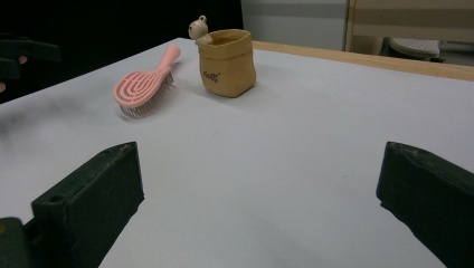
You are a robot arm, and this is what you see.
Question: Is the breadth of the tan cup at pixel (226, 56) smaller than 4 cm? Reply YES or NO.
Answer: NO

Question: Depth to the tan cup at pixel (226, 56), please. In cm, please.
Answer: 31.4 cm

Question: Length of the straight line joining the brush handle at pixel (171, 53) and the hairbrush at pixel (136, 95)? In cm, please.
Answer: 17.4 cm

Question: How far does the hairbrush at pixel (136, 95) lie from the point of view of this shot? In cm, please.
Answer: 34.2 cm

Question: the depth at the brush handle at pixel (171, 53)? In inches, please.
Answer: 18.9 in

